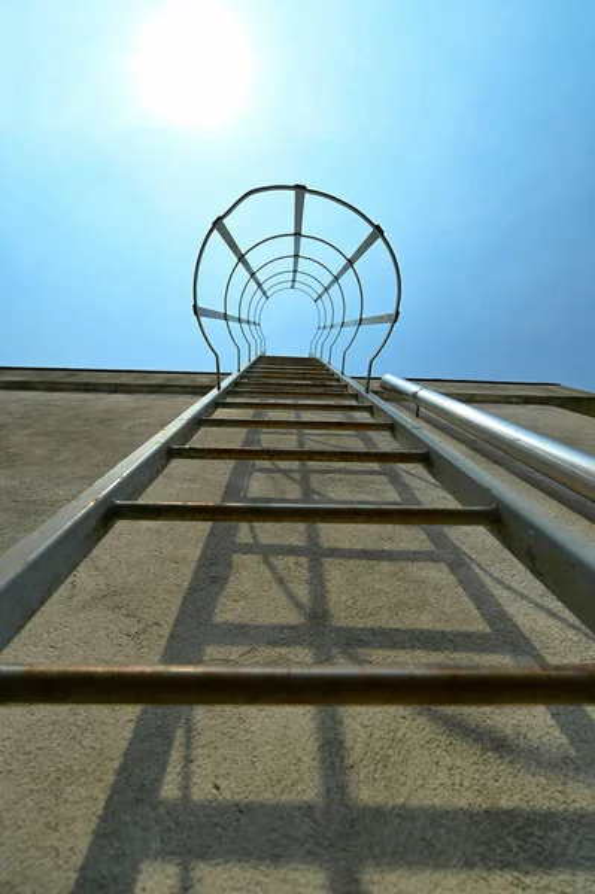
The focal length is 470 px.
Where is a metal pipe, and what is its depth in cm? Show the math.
Position in the image: (304, 513)
Edge pixels: (114, 510), (498, 516)
Size in the image = sqrt((498 - 114)^2 + (516 - 510)^2) = 384 px
Actual size ≈ 45.0 cm
Distance = focal length * actual size / size in the image = 470 * 45.0 / 384 = 55.1 cm
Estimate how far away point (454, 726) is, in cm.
47.5
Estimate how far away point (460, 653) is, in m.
0.563
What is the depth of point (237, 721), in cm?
47.4
